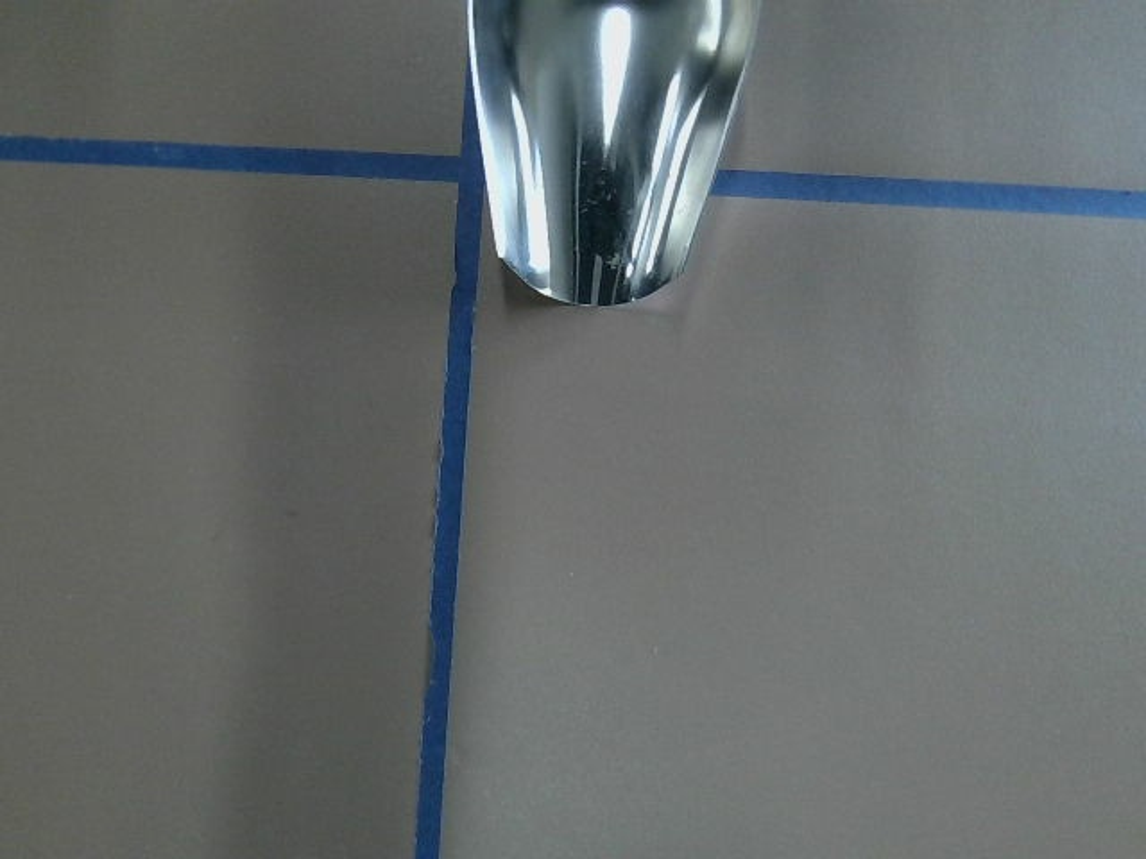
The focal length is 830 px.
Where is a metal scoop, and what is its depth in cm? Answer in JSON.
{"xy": [602, 210], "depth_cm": 29.8}
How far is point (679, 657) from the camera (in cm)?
32.1
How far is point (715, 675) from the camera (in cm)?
32.1
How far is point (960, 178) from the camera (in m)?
0.31
